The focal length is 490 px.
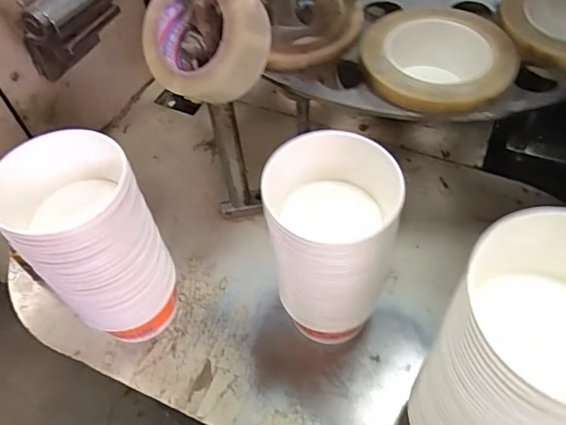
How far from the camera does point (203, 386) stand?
0.554m

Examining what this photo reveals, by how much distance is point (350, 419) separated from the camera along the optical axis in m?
0.519

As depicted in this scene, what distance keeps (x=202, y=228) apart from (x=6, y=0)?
0.350 metres

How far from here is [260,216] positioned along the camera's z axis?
0.679 meters

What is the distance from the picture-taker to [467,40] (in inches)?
20.97

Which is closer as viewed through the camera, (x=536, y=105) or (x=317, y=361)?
(x=536, y=105)

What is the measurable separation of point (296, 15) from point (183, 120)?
35.2 cm

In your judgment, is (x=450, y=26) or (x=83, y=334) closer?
(x=450, y=26)

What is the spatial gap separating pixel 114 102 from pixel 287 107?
27.7 centimetres

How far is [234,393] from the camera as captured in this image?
54.6 centimetres

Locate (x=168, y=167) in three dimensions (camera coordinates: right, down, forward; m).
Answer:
(-0.173, -0.068, 0.744)

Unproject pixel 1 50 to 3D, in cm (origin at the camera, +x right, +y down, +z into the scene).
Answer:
(-33.6, -19.3, 59.7)

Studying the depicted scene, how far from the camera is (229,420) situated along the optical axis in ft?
1.734

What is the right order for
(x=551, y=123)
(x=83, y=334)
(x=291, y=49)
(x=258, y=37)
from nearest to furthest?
(x=258, y=37) → (x=291, y=49) → (x=83, y=334) → (x=551, y=123)

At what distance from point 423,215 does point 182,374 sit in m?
0.374

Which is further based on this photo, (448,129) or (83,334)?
(448,129)

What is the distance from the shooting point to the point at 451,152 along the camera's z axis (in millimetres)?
725

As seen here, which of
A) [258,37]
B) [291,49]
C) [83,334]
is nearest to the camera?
[258,37]

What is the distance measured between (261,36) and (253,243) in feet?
0.913

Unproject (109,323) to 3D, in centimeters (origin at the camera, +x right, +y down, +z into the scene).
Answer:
(-18.1, 11.5, 51.5)

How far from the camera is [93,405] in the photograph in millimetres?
1311

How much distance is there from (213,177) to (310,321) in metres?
0.314

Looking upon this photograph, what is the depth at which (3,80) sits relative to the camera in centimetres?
60.8
